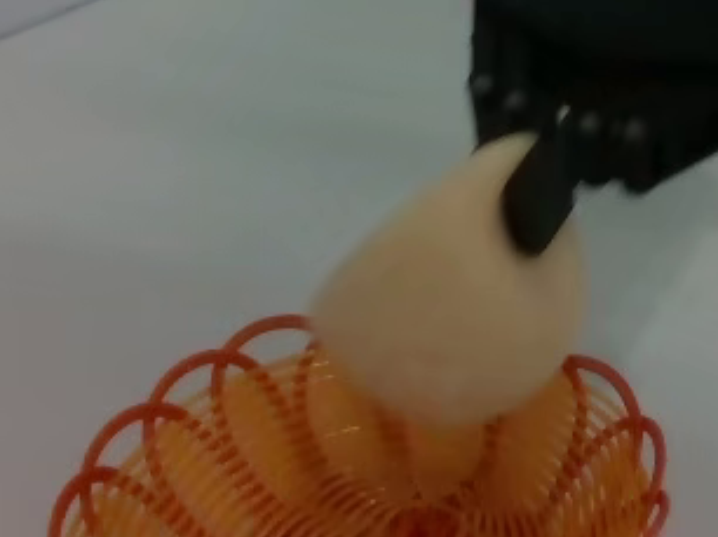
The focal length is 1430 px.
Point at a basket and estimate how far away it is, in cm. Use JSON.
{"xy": [287, 535], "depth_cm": 35.8}
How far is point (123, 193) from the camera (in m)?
0.547
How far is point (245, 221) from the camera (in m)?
0.538
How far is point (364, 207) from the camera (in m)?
0.561
